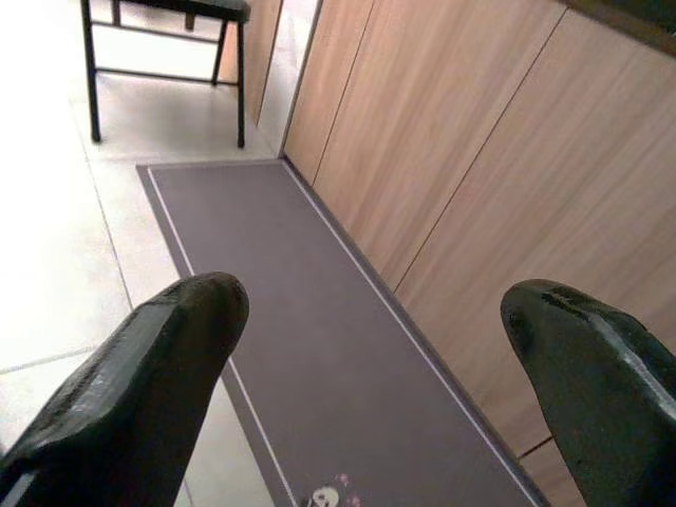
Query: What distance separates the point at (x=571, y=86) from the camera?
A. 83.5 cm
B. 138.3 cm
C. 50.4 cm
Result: A
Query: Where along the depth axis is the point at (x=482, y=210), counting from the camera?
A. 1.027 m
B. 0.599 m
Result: A
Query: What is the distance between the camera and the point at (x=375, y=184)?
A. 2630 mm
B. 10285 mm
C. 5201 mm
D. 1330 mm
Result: D
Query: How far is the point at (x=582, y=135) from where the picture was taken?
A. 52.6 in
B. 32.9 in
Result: B
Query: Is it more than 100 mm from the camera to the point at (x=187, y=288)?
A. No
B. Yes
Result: A
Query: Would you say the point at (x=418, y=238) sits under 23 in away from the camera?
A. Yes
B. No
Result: B
